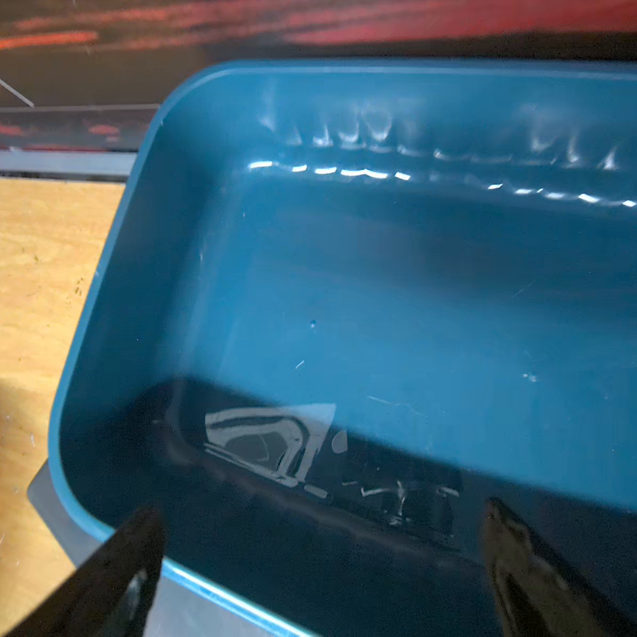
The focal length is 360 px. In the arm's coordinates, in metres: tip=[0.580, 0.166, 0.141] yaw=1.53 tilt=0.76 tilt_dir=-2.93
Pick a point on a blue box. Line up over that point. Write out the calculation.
Blue box: pixel (404, 265)
Spot straight below the gripper: (367, 466)
Offset right in the image ≈ 0.027 m
Offset up in the image ≈ 0.114 m
Image right, in the arm's axes = (cos(yaw), sin(yaw)) = (cos(1.53), sin(1.53)) = (0.041, 0.999)
Image up, in the arm's axes = (-sin(yaw), cos(yaw)) = (-0.999, 0.041)
Move = offset right × image right + offset up × image up = 0.027 × (0.041, 0.999) + 0.114 × (-0.999, 0.041) = (-0.113, 0.032) m
Target = tip + move = (0.580, 0.166) + (-0.113, 0.032) = (0.467, 0.198) m
Distance to move = √((-0.113)² + 0.032²) = 0.117 m
Lined up already (within 0.02 m)? 0.117 ≥ 0.02, so no
